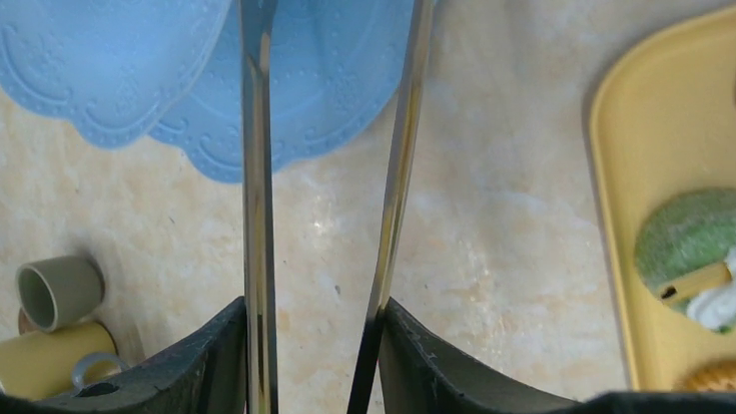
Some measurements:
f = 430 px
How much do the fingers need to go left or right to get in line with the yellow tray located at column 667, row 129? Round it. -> 15 centimetres to the right
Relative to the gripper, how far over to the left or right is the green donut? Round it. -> 15 centimetres to the right
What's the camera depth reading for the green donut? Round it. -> approximately 16 centimetres
